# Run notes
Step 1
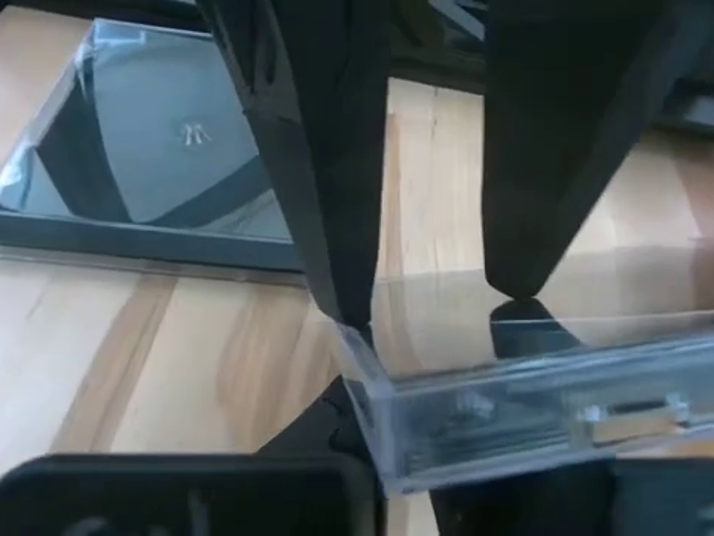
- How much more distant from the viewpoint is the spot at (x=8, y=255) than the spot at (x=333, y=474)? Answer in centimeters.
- 14.6 centimetres.
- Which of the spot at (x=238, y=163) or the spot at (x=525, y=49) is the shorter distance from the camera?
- The spot at (x=525, y=49).
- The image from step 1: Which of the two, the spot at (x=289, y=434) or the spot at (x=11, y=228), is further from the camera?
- The spot at (x=11, y=228).
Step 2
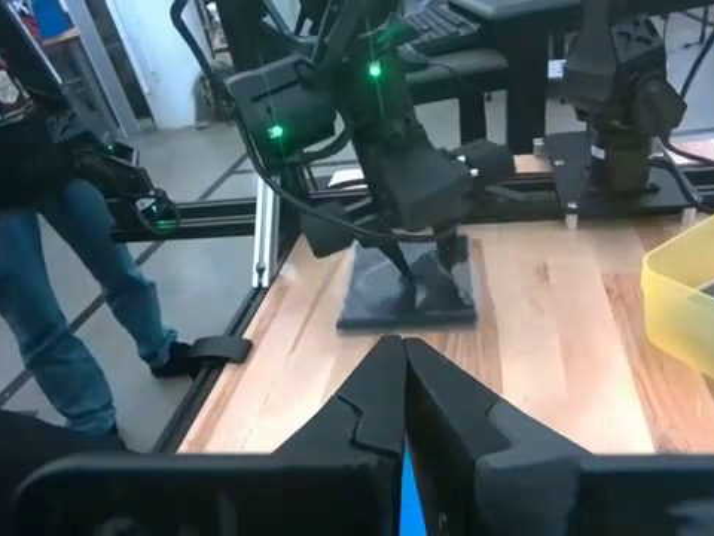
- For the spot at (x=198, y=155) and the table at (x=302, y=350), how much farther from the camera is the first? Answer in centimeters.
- 265.5 centimetres.
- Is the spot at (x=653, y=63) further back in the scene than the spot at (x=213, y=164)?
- No.
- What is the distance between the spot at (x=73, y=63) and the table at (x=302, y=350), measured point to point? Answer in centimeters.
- 327.5 centimetres.
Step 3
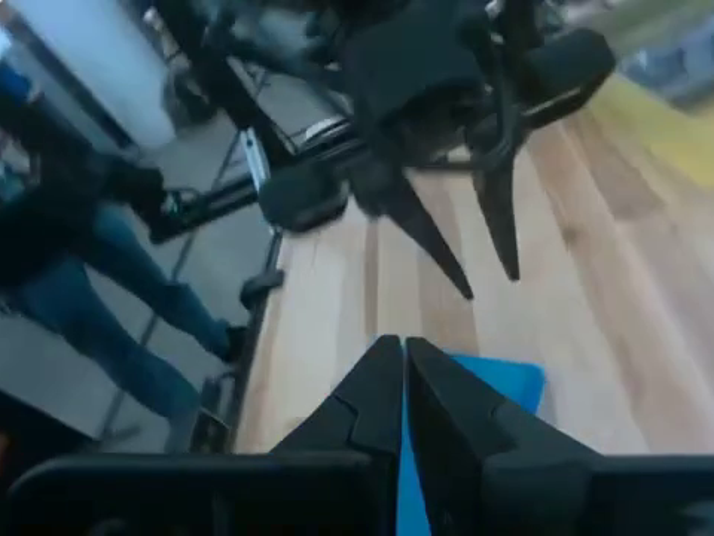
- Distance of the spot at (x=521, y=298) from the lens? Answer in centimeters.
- 39.5 centimetres.
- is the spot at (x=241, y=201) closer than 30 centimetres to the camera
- No.
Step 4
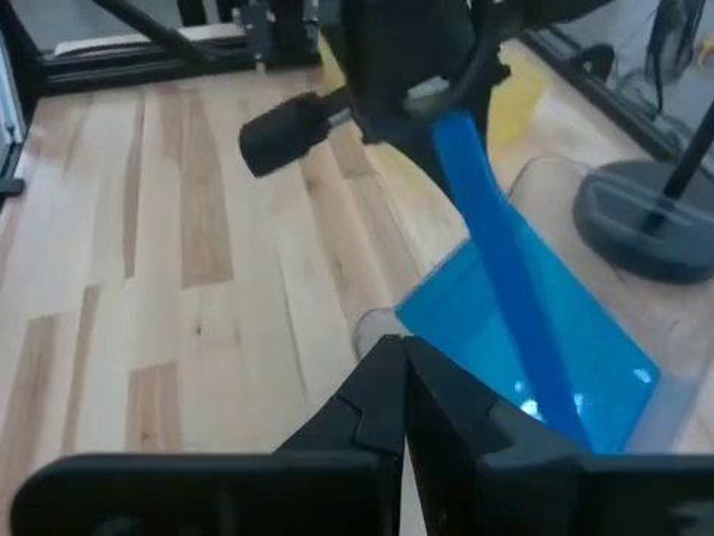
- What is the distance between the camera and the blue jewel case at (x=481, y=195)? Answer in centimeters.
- 23.8 centimetres.
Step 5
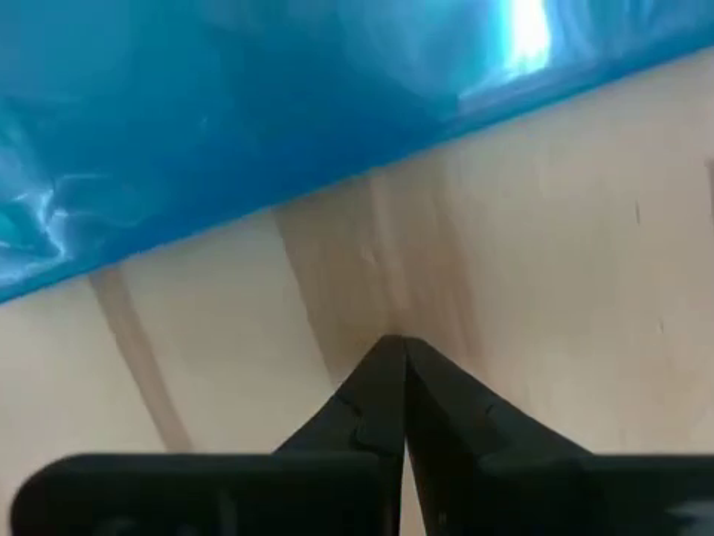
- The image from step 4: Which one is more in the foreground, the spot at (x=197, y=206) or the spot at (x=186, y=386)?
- The spot at (x=186, y=386).
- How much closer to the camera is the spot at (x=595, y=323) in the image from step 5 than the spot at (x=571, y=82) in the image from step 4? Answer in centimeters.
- 57.7 centimetres.
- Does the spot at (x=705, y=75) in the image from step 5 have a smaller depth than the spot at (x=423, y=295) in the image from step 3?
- Yes.
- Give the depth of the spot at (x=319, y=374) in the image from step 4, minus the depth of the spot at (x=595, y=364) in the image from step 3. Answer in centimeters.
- 5.0 centimetres.
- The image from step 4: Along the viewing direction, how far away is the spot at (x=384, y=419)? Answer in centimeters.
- 6.7 centimetres.
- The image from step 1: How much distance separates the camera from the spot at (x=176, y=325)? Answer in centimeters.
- 17.3 centimetres.
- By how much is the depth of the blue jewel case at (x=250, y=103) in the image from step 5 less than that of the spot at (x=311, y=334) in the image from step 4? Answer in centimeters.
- 31.3 centimetres.
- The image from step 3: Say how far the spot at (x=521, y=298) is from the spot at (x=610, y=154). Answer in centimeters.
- 18.5 centimetres.
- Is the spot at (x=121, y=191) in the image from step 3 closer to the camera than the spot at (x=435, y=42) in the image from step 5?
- No.
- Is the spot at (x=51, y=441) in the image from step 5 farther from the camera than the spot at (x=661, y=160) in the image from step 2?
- No.
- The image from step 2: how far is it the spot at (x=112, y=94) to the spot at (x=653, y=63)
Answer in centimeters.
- 356.5 centimetres.
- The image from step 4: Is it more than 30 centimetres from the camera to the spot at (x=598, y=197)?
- Yes.
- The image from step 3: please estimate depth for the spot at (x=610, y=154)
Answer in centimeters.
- 46.1 centimetres.
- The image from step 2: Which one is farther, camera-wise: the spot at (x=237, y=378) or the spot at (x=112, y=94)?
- The spot at (x=112, y=94).
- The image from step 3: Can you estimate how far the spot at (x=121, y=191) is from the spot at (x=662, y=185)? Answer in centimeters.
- 74.3 centimetres.
